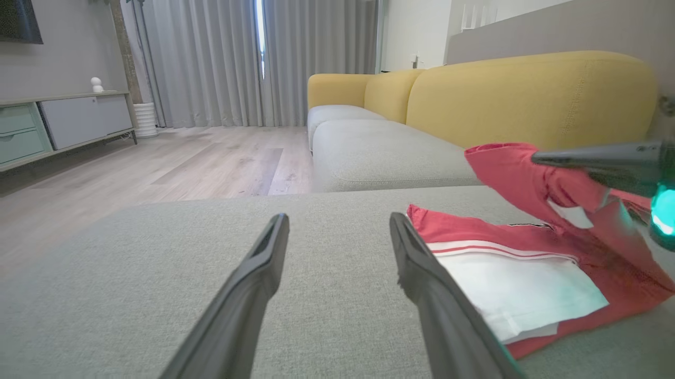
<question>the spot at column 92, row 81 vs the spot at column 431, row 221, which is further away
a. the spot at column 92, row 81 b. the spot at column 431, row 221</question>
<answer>a.</answer>
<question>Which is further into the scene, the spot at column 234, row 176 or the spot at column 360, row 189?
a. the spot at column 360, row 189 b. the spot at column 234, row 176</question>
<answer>b.</answer>
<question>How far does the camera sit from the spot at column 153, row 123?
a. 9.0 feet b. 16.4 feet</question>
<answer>a.</answer>
